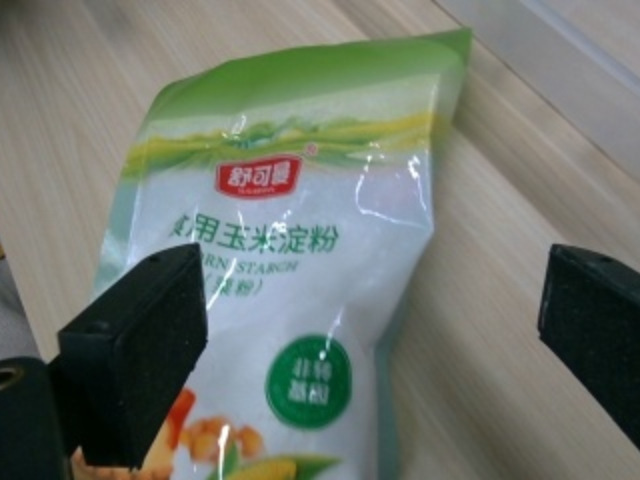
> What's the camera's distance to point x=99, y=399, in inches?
2.5 inches.
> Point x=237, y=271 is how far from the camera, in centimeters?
16.0 centimeters from the camera.
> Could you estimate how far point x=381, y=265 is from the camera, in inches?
Approximately 5.8 inches.
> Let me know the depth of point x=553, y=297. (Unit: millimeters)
Depth: 92 millimeters.
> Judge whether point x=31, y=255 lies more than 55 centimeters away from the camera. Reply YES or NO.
NO
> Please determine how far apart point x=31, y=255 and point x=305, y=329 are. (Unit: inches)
About 7.0 inches.
